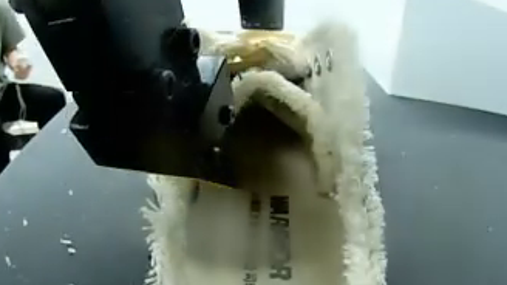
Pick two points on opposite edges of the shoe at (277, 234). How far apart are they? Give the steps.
Physical size ≈ 7.3 cm
Opposite edges: (147, 242), (384, 228)
Apparent size = √((384 - 147)² + (242 - 228)²) = 237 px
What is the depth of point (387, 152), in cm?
24.2
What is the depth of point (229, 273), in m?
0.114
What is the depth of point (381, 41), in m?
0.375
